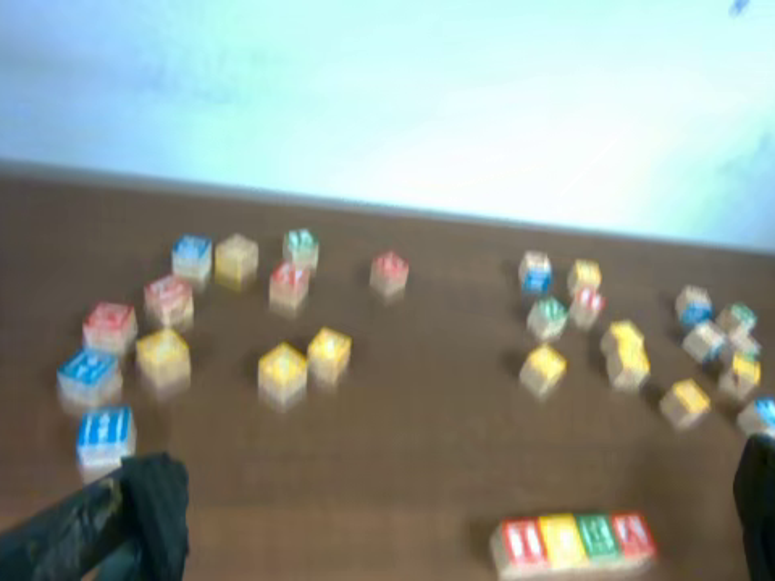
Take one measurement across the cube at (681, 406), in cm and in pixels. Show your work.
Physical span ≈ 4.6 cm
Edges: (668, 420), (699, 389)
Span in pixels = √((699 - 668)² + (420 - 389)²) = 44 px
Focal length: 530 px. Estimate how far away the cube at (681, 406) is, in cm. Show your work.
Distance = focal length · physical span / span in pixels = 530 · 4.6 / 44 = 55.4 cm
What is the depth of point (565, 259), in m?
0.726
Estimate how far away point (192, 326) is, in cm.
49.0
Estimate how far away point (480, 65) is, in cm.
61.6
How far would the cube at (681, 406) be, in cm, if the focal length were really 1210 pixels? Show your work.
Distance = focal length · physical span / span in pixels = 1210 · 4.6 / 44 = 126.5 cm
